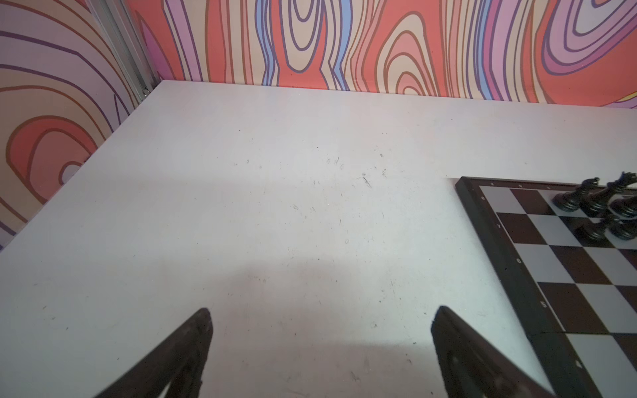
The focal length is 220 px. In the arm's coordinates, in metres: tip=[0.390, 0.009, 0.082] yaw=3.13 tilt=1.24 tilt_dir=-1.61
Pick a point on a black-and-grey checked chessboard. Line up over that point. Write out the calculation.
Black-and-grey checked chessboard: pixel (567, 278)
Spot straight below the gripper: (308, 360)
Offset right in the image ~ 0.202 m
Offset up in the image ~ 0.048 m
Image right, in the arm's axes = (cos(yaw), sin(yaw)) = (cos(3.13), sin(3.13)) = (-1.000, 0.012)
Image up, in the arm's axes = (-sin(yaw), cos(yaw)) = (-0.012, -1.000)
Move = offset right * image right + offset up * image up = 0.202 * (-1.000, 0.012) + 0.048 * (-0.012, -1.000) = (-0.203, -0.046) m
New position = tip + move = (0.390, 0.009) + (-0.203, -0.046) = (0.187, -0.037) m
Length of the move = sqrt((-0.203)**2 + (-0.046)**2) = 0.208 m
Lined up before the move (within 0.02 m)? 0.208 >= 0.02, so no
